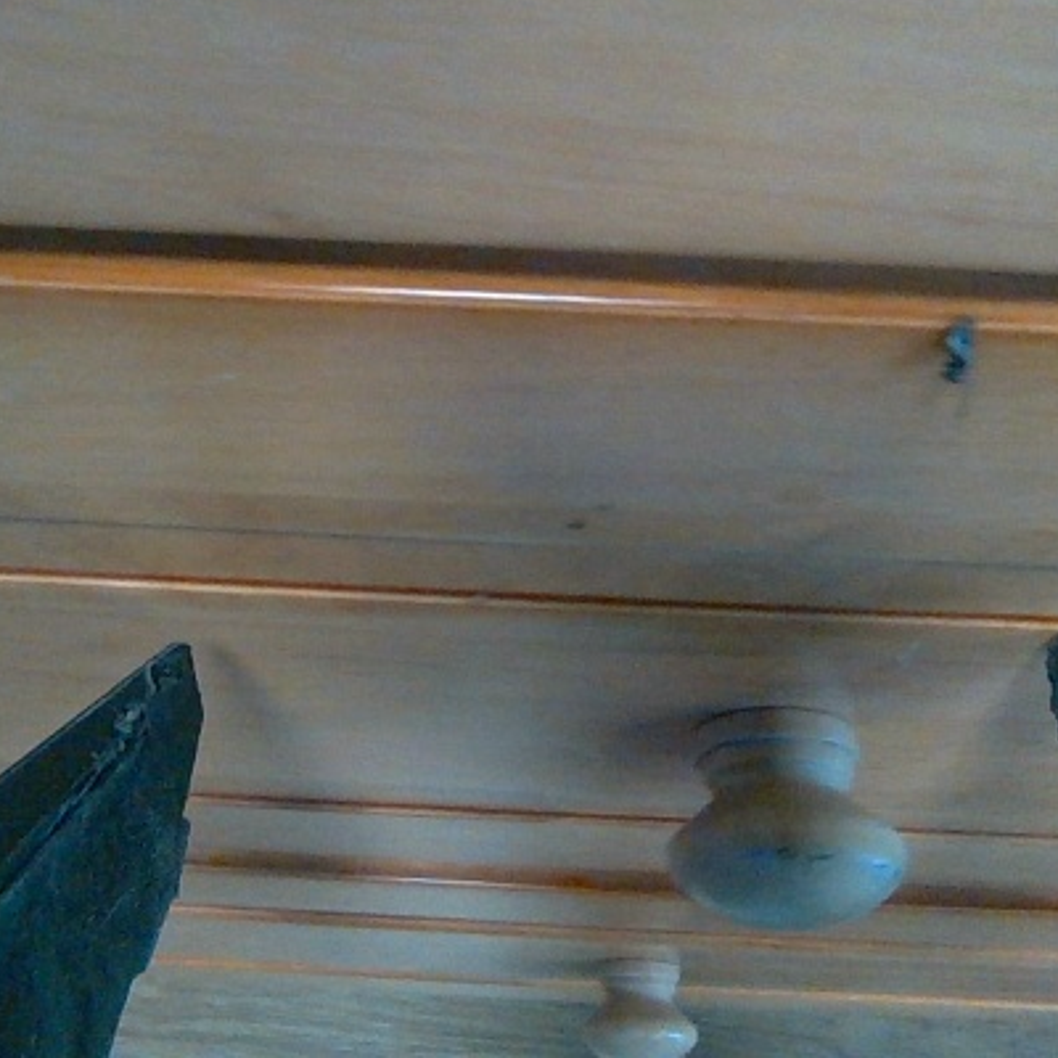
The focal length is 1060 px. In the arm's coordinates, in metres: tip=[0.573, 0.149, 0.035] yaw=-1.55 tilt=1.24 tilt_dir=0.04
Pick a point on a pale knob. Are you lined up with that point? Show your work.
Pale knob: pixel (784, 813)
Where the gripper would land if it went straight down: (606, 672)
Error right in the picture ~ 0.018 m
Error up in the picture ~ -0.007 m
Picture right, in the arm's axes = (cos(yaw), sin(yaw)) = (cos(-1.55), sin(-1.55)) = (0.021, -1.000)
Picture up, in the arm's axes = (-sin(yaw), cos(yaw)) = (1.000, 0.021)
Move = error right * picture right + error up * picture up = 0.018 * (0.021, -1.000) + (-0.007) * (1.000, 0.021) = (-0.007, -0.018) m
Goal = tip + move = (0.573, 0.149) + (-0.007, -0.018) = (0.566, 0.131) m
Length of the move = sqrt((-0.007)**2 + (-0.018)**2) = 0.019 m
Lined up (within 0.02 m)? 0.019 < 0.02, so yes
